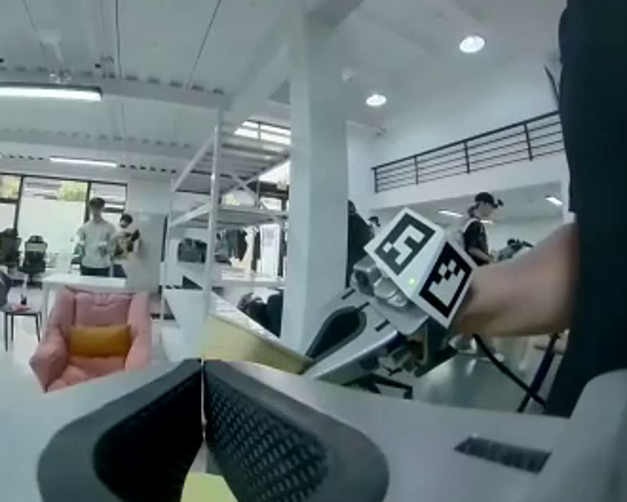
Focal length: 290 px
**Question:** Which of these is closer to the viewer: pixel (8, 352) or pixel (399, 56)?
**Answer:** Pixel (8, 352).

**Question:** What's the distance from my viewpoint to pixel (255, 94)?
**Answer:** 2.43 metres.

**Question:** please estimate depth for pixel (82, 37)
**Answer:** 1.45 metres.

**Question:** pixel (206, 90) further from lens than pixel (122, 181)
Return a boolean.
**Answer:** False

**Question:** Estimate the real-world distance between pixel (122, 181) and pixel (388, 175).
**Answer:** 7.71 metres.

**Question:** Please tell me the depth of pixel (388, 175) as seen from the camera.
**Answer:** 9.22 metres.

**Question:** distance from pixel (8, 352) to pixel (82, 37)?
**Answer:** 3.14 metres.

